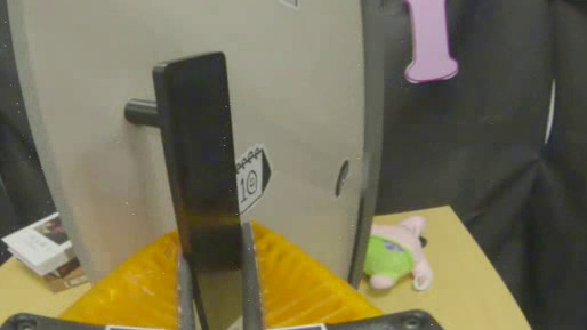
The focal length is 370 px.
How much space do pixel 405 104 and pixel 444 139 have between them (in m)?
0.200

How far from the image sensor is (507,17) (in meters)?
0.952

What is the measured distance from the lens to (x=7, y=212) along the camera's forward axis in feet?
3.181

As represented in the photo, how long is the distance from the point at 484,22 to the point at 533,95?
1.096ft

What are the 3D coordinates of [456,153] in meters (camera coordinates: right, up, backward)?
(0.545, 0.019, -1.173)

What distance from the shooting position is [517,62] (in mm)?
1012

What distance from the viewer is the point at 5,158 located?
95.3cm

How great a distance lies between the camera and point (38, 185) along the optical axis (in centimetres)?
99.5

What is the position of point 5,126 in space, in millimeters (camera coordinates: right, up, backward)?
(-879, 97, -904)

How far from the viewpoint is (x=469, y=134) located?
113.7 centimetres

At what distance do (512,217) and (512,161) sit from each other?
27.9cm

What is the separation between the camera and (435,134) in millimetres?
1140

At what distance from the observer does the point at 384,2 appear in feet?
3.134

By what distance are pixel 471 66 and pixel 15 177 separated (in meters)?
1.505
